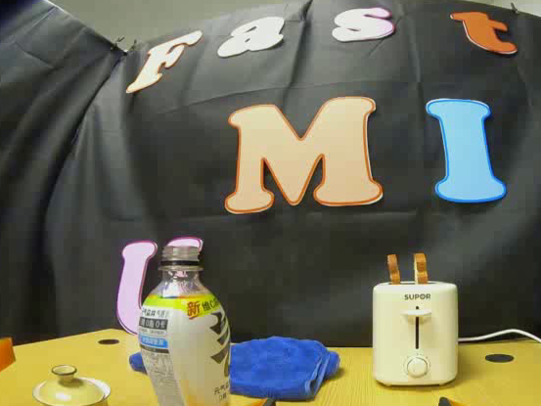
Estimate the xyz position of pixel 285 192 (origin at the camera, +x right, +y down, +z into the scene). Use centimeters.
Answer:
(3.5, -3.0, 77.7)

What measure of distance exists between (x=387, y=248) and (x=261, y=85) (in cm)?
64.0

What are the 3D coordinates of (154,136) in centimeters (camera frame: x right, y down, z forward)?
(-40.8, -27.0, 101.0)

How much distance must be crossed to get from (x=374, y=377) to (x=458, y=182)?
519 mm

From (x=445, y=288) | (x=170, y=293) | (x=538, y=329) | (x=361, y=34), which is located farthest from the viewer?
(x=361, y=34)

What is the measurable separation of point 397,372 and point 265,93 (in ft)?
2.770

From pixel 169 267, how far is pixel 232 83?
871 mm

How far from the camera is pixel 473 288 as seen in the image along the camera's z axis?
565 millimetres

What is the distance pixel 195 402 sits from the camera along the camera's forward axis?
0.549 ft

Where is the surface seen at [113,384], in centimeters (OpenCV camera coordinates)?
(-29.2, 30.3, 39.6)

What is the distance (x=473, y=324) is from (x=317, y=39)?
1035 millimetres

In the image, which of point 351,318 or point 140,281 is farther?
point 140,281

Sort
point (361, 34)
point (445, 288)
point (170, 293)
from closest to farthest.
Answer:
point (170, 293) < point (445, 288) < point (361, 34)

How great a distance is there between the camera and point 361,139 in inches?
29.14

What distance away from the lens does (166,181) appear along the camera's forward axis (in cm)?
94.2

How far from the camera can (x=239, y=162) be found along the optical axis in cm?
84.6

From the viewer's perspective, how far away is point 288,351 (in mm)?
505

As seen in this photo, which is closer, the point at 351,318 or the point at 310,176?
the point at 351,318

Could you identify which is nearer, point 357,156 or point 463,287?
point 463,287

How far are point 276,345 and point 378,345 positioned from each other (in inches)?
7.76

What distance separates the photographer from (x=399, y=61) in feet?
2.526

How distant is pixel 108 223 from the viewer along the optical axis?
3.223ft

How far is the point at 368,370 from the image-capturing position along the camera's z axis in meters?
0.469
